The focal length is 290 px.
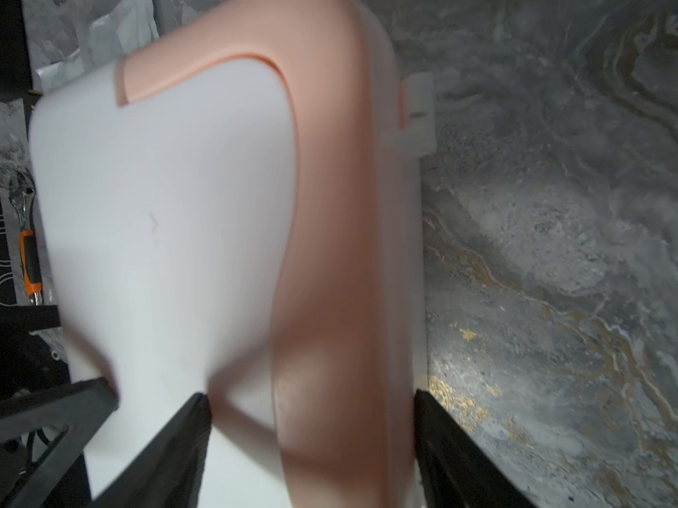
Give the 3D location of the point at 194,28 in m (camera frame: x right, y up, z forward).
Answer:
(-0.039, 0.057, 0.072)

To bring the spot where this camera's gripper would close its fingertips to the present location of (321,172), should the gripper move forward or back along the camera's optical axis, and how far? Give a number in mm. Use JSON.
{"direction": "back", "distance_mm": 29}

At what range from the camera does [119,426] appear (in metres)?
0.12

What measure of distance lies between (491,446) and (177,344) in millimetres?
222

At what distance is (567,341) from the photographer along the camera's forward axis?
188 mm

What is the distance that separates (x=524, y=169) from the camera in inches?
7.12

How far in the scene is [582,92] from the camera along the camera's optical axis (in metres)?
0.17

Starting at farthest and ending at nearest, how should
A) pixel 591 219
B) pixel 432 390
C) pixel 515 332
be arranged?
1. pixel 432 390
2. pixel 515 332
3. pixel 591 219

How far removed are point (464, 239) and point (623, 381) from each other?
0.11 meters

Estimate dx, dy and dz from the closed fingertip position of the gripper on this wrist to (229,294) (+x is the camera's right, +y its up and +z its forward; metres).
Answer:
(-0.026, 0.037, -0.012)

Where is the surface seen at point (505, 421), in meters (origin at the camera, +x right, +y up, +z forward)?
(0.112, -0.106, 0.207)

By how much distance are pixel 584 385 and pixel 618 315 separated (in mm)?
45

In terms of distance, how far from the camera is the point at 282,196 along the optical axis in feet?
0.23

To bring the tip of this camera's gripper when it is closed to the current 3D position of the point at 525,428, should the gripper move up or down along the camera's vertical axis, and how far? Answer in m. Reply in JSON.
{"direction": "down", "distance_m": 0.059}

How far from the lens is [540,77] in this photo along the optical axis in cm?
17.2

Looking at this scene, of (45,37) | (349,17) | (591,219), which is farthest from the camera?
(45,37)

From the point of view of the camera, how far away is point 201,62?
72 mm

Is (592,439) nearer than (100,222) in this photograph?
No

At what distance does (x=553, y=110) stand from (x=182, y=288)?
211mm

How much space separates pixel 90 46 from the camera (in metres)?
0.28

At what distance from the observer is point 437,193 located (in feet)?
0.65

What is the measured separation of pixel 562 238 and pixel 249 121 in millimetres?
191

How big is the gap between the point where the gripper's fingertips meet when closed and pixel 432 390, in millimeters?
152

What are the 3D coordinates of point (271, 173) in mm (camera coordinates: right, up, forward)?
(-18, 19, 71)

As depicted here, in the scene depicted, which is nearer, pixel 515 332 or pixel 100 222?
pixel 100 222

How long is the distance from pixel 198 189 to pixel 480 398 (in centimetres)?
22.1

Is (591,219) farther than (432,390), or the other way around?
(432,390)
